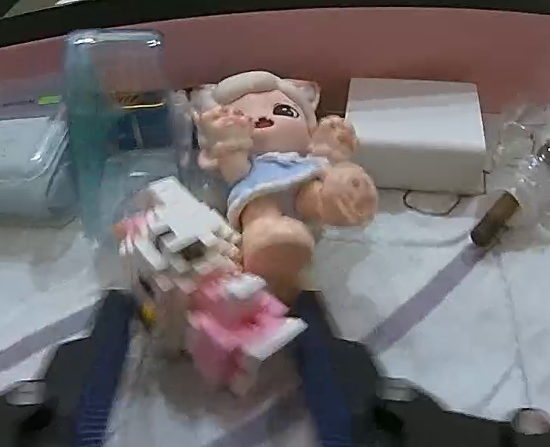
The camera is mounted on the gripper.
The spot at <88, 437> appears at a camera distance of 7.0 centimetres.
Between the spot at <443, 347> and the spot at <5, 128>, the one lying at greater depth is the spot at <5, 128>.
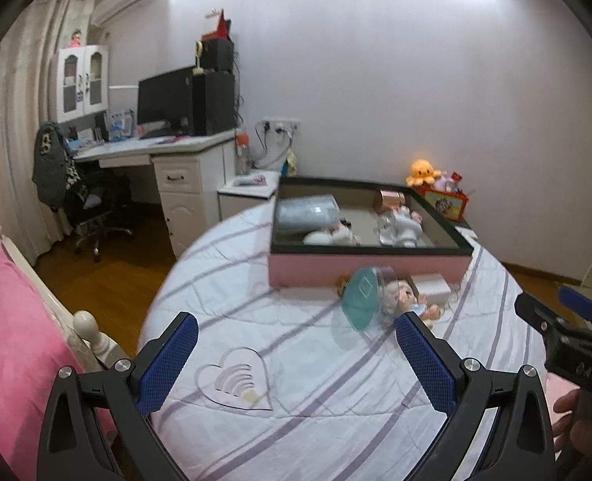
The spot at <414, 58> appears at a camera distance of 97.0 centimetres.
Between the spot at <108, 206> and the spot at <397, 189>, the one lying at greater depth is the spot at <108, 206>.
